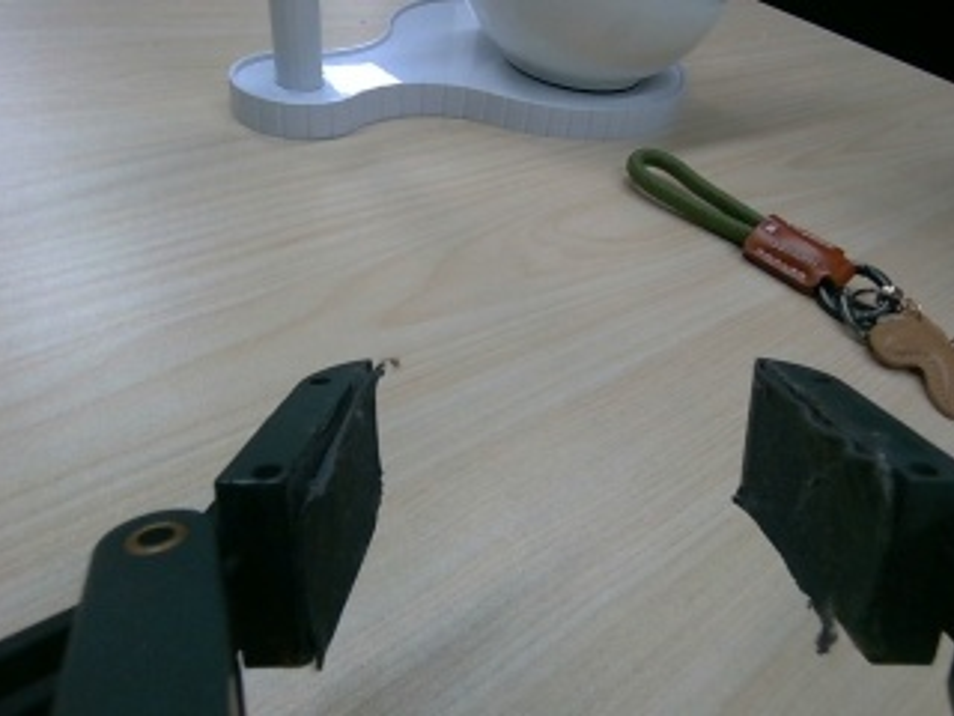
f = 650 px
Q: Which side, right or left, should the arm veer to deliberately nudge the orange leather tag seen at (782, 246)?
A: right
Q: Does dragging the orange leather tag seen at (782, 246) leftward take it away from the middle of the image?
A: no
